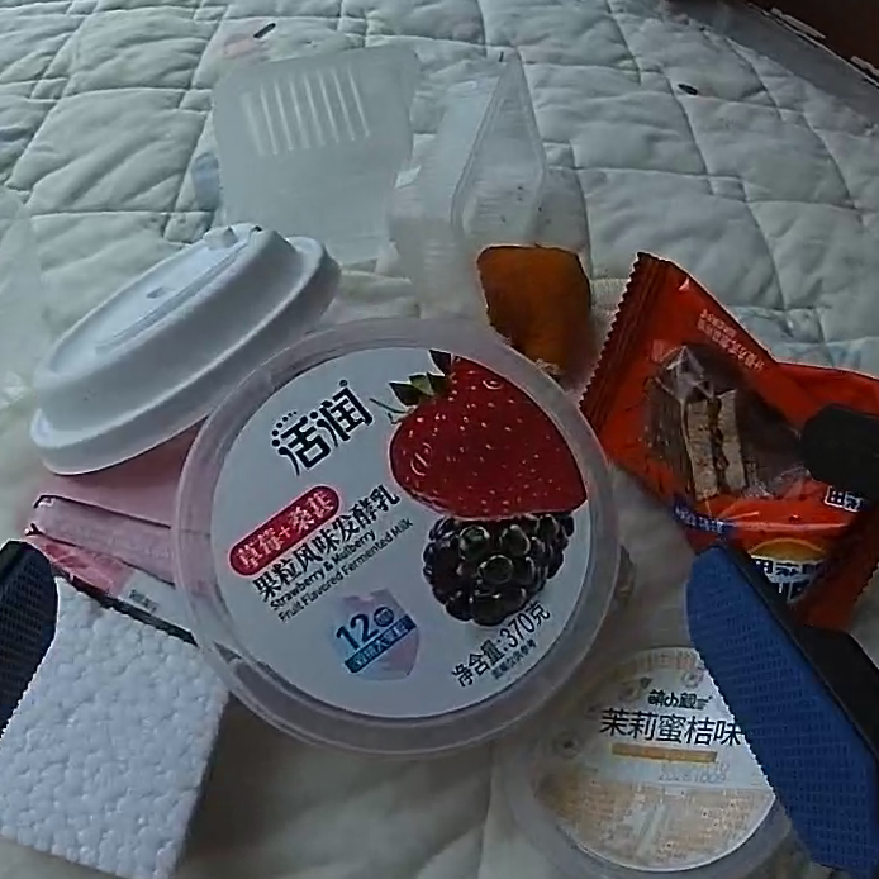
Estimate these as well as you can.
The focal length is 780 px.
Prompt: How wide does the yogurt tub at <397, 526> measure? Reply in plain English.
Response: About 3.4 inches, judging by the image.

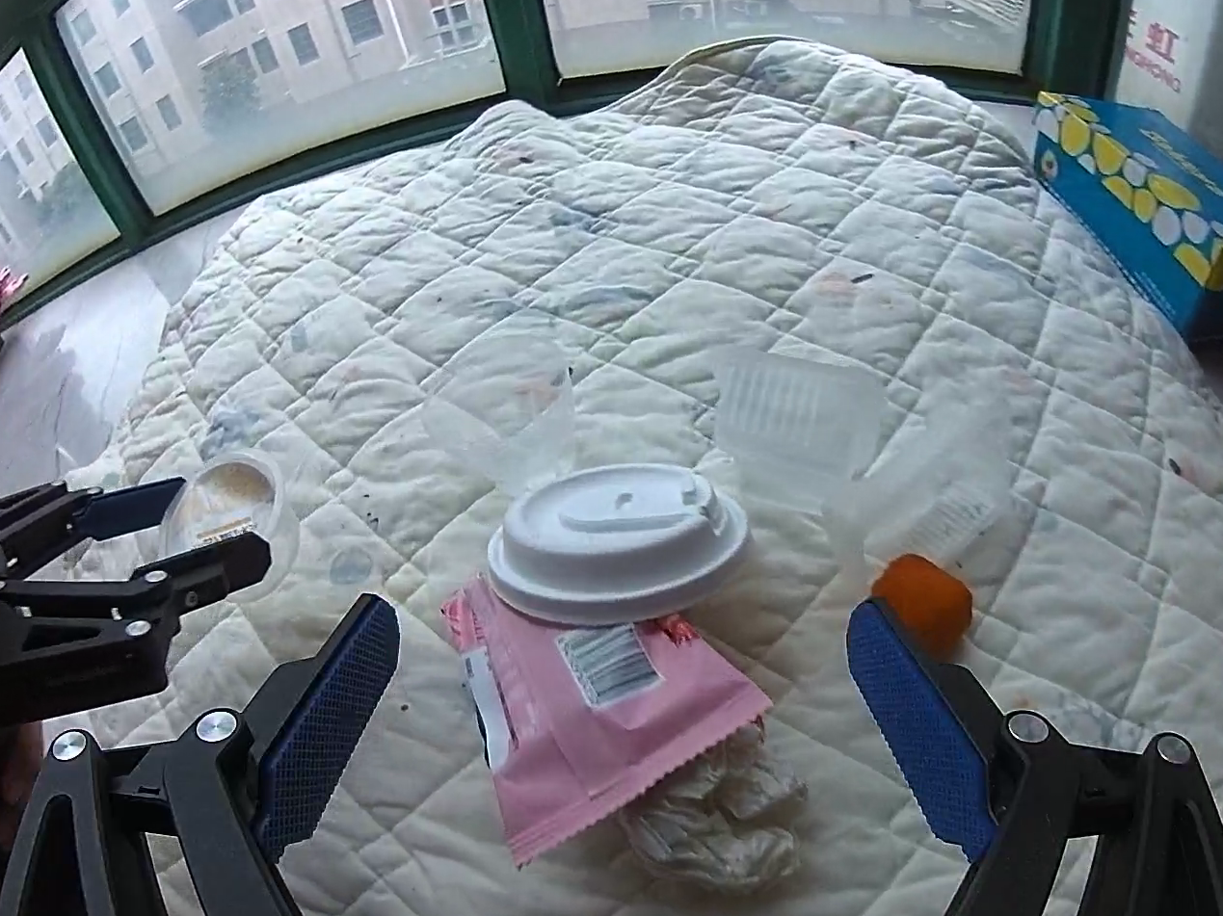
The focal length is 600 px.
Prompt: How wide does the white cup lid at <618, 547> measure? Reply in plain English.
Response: About 3.5 inches, judging by the image.

